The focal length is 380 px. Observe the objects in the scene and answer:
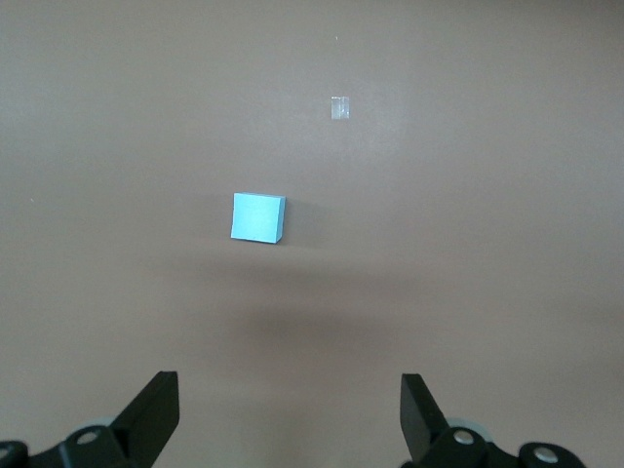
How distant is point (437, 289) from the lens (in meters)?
0.566

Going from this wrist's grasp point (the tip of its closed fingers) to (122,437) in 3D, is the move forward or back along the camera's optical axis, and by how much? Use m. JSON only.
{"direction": "back", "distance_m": 0.052}

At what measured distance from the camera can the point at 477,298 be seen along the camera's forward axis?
1.861 feet

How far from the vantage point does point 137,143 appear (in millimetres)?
541

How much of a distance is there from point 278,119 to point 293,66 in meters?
0.073

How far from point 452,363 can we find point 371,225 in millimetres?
251

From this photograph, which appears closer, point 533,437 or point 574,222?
point 574,222

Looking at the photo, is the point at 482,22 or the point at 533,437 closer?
the point at 482,22

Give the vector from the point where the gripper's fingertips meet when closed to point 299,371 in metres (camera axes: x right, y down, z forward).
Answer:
(-0.014, 0.148, 0.428)

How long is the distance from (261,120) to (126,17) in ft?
0.753

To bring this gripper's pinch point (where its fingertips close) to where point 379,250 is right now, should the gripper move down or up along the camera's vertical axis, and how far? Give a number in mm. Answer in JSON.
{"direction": "up", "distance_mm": 45}

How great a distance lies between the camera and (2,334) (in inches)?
23.54

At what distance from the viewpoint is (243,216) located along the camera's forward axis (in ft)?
1.704

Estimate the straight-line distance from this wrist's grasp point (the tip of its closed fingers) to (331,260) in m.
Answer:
0.402

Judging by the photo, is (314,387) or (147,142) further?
(314,387)

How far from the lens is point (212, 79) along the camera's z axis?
52.3 cm

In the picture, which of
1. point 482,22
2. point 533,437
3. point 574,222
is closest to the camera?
point 482,22

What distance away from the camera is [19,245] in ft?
1.881

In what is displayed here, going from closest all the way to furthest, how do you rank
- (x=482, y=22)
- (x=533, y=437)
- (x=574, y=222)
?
1. (x=482, y=22)
2. (x=574, y=222)
3. (x=533, y=437)

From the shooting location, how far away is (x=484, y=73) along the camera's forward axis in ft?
1.677

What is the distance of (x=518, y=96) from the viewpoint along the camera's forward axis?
0.515 metres

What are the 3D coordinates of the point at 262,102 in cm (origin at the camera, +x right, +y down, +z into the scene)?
(-7.3, -18.9, 52.7)

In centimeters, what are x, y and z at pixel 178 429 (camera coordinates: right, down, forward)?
(-22.1, 31.1, 61.0)

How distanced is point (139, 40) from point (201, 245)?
0.972ft

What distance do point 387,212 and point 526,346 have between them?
30.3 centimetres

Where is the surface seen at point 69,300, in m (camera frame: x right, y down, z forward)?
(-0.384, 0.098, 0.586)

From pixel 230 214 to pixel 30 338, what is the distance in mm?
387
